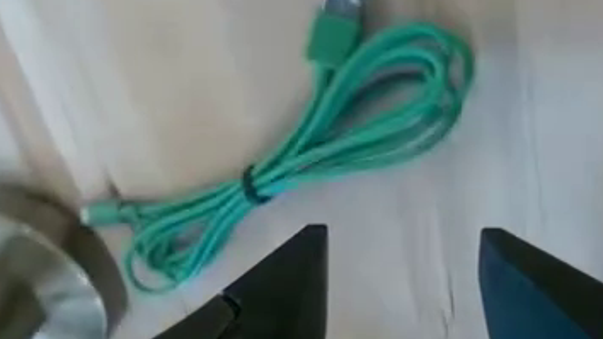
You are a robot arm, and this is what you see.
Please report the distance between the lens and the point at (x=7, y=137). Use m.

Its depth is about 0.247 m.

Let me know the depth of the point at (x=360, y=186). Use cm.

Looks like 19.7 cm.

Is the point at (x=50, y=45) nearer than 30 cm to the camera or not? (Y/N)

Y

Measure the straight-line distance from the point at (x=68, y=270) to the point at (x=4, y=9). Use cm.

10.7 cm

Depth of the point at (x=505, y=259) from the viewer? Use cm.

Approximately 8.8 cm.

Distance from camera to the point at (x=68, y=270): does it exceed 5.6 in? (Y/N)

Y

